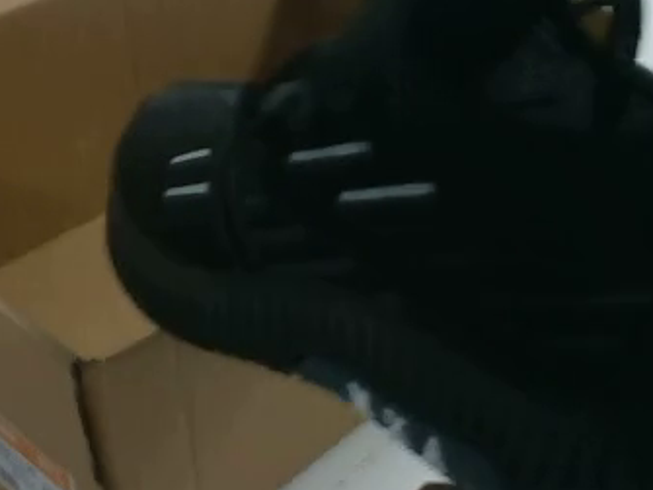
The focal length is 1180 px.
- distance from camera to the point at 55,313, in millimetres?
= 570
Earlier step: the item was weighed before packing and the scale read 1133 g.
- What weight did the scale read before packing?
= The scale read 1133 g.
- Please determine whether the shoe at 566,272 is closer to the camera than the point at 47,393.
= Yes
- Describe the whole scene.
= A large black shoe-like item fills much of the view, with bright streaks of reflected light on it. Brown cardboard is behind and below it, and part of a white surface shows at the bottom. The image is dim and somewhat blurry.
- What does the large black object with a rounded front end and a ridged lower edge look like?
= It looks like a black shoe.
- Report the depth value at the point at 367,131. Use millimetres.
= 284
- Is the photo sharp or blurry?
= The photo is somewhat blurry.
